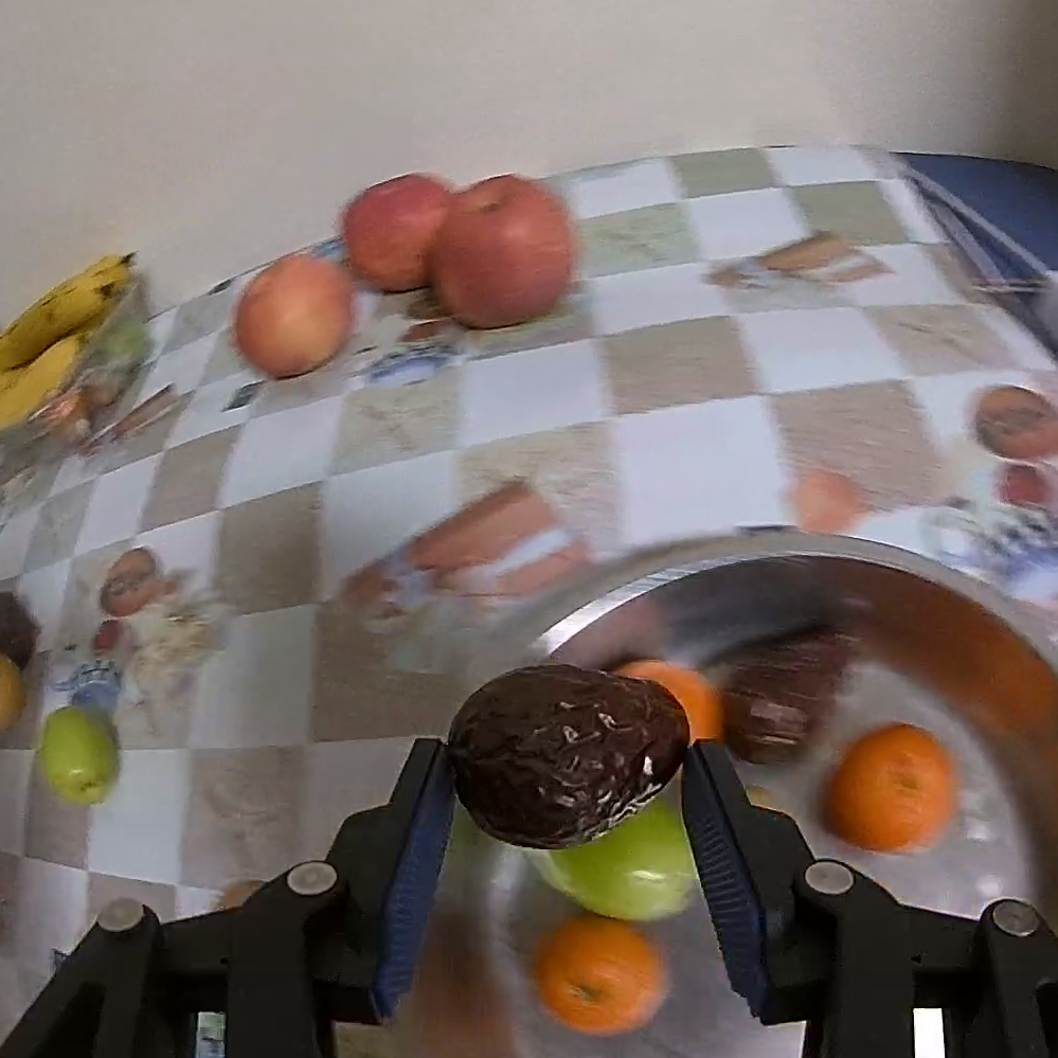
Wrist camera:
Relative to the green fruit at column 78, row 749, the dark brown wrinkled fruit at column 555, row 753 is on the right in the image.
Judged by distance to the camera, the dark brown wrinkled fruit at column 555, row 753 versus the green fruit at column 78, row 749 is closer.
